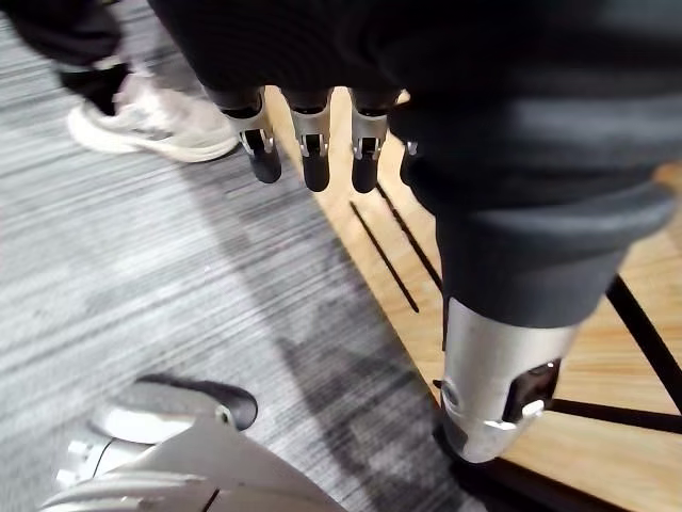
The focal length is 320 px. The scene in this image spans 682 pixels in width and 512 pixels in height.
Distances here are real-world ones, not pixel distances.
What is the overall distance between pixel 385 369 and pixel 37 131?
0.847m

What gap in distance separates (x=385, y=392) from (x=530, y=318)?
631 mm

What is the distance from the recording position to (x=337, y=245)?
727 millimetres

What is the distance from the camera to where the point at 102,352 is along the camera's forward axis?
21.82 inches

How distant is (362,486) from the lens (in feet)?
1.955

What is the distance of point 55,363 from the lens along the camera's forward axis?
0.532m

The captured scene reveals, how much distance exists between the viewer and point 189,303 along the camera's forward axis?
24.24 inches

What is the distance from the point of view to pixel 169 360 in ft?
1.896

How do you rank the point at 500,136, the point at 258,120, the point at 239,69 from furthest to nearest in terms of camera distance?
the point at 258,120 → the point at 239,69 → the point at 500,136

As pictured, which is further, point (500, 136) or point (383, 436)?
point (383, 436)

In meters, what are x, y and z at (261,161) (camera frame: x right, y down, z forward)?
(-0.045, -0.053, 0.163)

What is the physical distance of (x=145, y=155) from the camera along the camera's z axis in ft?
2.230

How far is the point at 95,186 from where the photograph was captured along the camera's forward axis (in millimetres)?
637

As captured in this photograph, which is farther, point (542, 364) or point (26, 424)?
point (26, 424)

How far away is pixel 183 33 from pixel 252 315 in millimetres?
607

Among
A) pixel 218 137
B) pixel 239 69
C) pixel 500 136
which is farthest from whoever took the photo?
pixel 218 137

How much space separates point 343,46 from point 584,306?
76 millimetres

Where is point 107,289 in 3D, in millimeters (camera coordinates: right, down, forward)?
(-440, 43, 587)

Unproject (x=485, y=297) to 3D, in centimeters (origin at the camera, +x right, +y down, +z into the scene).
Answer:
(3.2, 0.7, 7.7)

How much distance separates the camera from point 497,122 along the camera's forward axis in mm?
51

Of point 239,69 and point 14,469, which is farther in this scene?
point 14,469

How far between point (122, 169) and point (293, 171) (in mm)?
347
